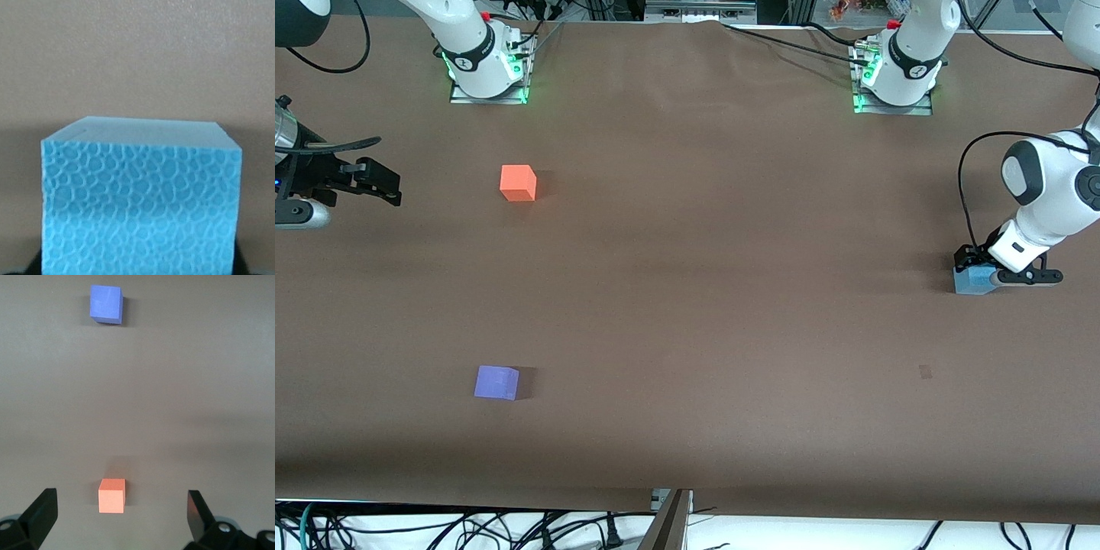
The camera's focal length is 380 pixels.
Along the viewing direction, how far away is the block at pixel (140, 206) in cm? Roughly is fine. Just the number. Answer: 12
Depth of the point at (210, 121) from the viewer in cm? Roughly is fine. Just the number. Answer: 17
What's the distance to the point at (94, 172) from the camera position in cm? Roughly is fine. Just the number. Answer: 12
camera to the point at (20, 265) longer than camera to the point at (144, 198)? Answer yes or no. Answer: Yes
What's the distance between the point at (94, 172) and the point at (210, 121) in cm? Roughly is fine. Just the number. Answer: 7
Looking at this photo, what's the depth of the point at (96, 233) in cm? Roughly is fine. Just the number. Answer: 12
